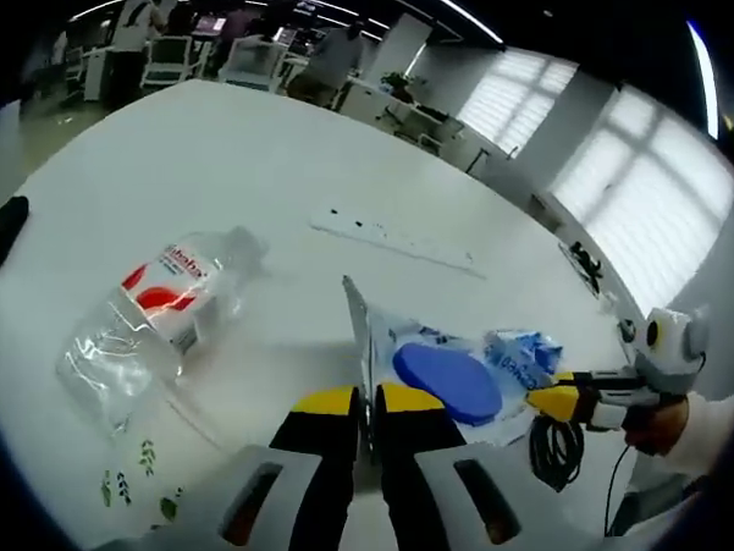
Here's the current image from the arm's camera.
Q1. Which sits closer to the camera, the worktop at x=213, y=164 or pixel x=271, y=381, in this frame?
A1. Pixel x=271, y=381, it seems.

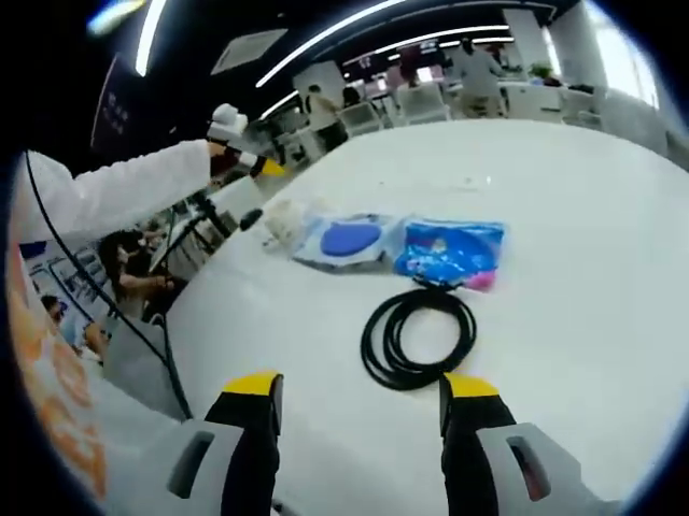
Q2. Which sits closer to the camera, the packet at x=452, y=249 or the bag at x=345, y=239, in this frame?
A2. The packet, it seems.

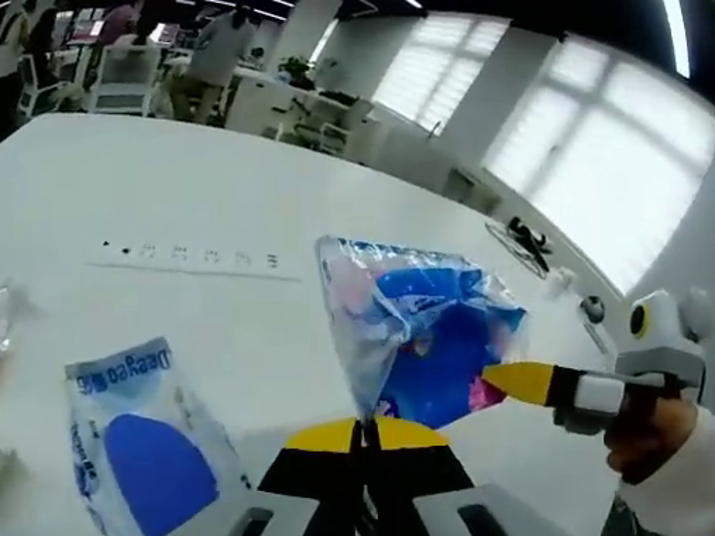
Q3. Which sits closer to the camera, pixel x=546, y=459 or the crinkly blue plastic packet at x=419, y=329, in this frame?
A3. The crinkly blue plastic packet at x=419, y=329, it seems.

